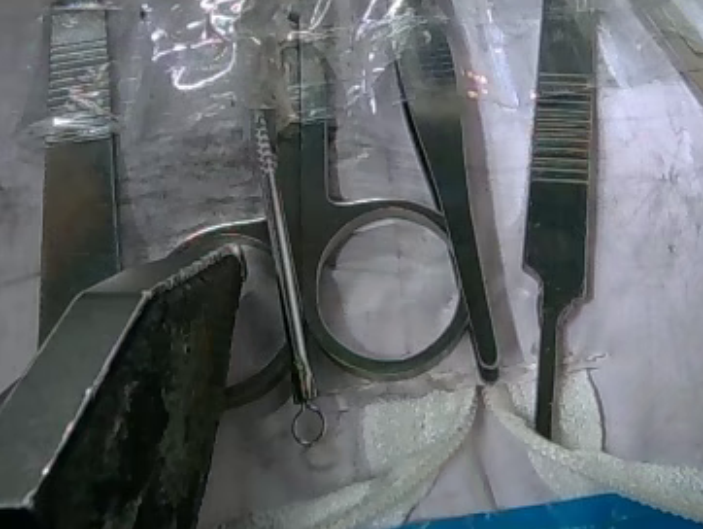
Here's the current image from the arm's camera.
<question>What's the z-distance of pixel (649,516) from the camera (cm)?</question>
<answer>About 8.3 centimeters.</answer>
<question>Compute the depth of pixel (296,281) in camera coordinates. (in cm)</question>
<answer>It's roughly 10.3 centimeters from the lens.</answer>
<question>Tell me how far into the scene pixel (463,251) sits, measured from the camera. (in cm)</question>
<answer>Approximately 10.3 centimeters.</answer>
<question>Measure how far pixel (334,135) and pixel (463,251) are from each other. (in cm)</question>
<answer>Looks like 2.9 centimeters.</answer>
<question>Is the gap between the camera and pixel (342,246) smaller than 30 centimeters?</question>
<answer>Yep.</answer>
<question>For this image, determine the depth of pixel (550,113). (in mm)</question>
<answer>That's 116 millimeters.</answer>
